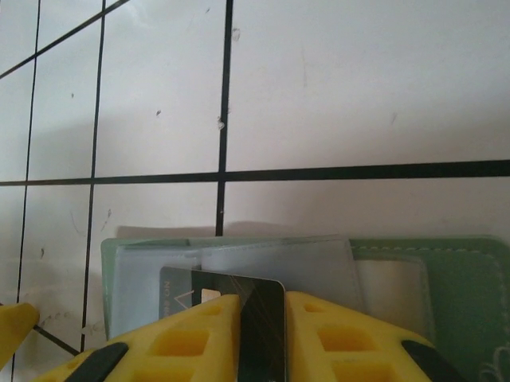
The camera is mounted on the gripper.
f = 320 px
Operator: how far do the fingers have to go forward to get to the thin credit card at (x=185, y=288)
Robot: About 2.2 cm.
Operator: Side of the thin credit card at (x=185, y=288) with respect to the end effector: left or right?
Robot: Left.
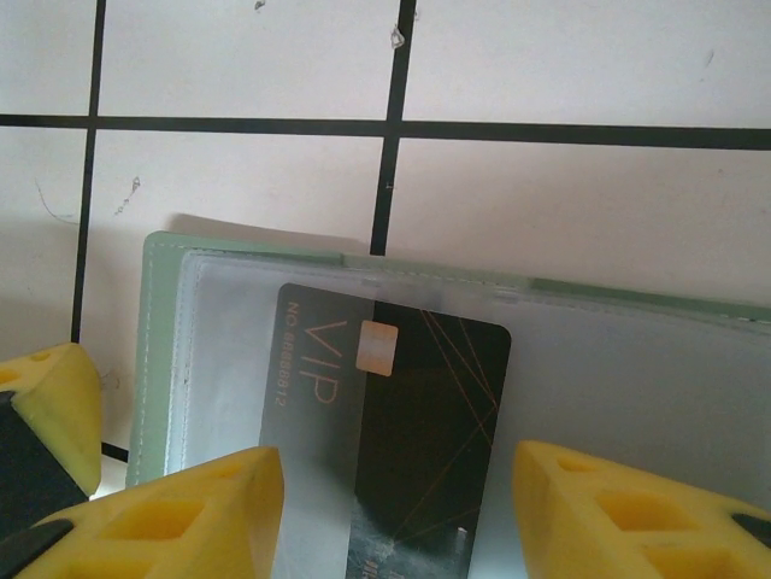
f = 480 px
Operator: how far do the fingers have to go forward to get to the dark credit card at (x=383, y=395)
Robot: About 1.7 cm.
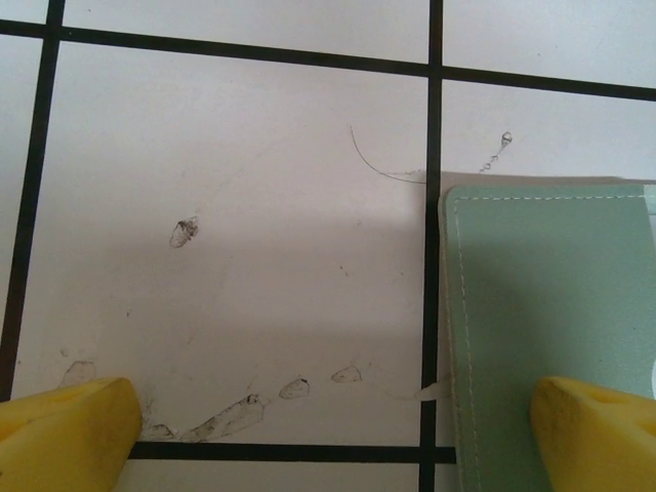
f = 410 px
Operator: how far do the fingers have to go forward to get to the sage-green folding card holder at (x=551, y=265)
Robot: About 2.2 cm.
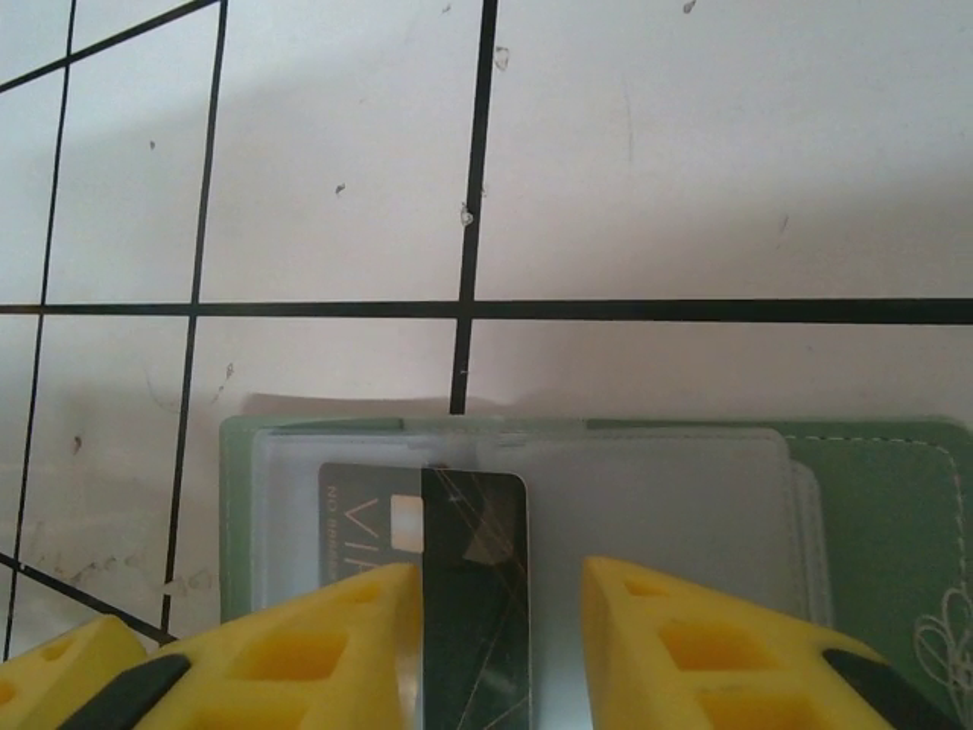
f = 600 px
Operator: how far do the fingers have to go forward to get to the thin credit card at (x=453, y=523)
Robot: About 2.9 cm.
